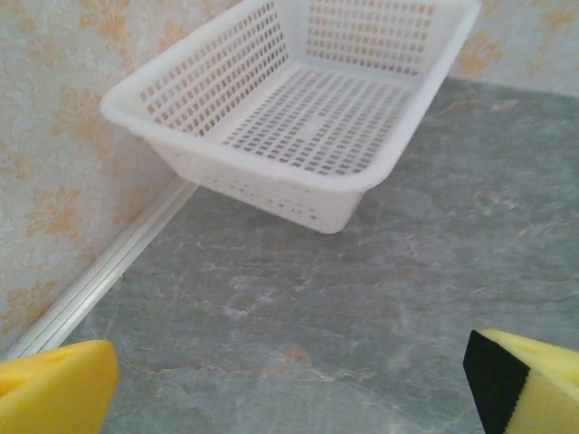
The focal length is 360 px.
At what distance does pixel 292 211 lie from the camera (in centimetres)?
30.5

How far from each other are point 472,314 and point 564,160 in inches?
8.63

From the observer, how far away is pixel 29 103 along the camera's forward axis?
0.282m

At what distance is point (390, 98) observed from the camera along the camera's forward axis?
1.494 ft

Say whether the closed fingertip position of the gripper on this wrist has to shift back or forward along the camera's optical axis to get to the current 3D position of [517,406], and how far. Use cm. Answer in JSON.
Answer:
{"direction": "back", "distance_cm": 1.9}

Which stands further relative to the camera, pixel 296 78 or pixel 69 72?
pixel 296 78

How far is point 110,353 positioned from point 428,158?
0.367 metres

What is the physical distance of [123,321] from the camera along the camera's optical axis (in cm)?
28.9

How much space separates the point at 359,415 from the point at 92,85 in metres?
0.351

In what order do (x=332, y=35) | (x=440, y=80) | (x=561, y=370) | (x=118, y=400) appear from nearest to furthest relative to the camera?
1. (x=561, y=370)
2. (x=118, y=400)
3. (x=440, y=80)
4. (x=332, y=35)

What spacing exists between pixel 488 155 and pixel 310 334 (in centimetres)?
27.5

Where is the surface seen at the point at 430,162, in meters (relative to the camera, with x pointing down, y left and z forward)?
(-0.059, -0.155, 0.378)

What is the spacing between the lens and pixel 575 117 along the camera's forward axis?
16.01 inches

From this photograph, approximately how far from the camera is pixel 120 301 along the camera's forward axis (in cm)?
30.1

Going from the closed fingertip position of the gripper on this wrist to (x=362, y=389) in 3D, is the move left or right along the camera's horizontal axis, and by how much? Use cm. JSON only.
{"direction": "right", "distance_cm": 5.1}

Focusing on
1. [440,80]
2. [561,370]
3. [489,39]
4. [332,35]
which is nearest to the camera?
[561,370]

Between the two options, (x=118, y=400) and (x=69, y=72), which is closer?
(x=118, y=400)

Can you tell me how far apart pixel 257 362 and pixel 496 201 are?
26.4 centimetres

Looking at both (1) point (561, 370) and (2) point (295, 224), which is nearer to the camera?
(1) point (561, 370)

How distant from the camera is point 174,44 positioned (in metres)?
0.369

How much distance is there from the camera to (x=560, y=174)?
0.353 m

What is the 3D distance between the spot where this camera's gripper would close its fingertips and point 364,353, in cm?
18.3

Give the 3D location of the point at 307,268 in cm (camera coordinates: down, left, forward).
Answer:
(4.4, -1.9, 30.6)

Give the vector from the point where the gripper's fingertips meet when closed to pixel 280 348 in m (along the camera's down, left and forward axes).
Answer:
(0.063, 0.004, 0.170)

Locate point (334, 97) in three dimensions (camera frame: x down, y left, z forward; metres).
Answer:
(-0.159, -0.065, 0.467)

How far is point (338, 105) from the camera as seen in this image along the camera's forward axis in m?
0.454

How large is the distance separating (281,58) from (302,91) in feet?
0.235
